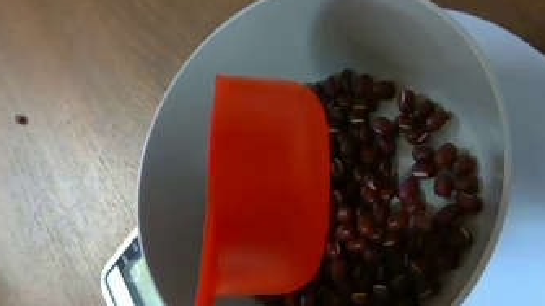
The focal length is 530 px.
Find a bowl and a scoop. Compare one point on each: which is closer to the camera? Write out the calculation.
Bowl: pixel (334, 25), depth ~ 17.7 cm
Scoop: pixel (269, 134), depth ~ 11.2 cm
Comparison: 11.2 < 17.7
Answer: scoop
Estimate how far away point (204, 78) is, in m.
0.19
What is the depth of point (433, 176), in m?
0.17
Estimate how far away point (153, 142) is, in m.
0.19
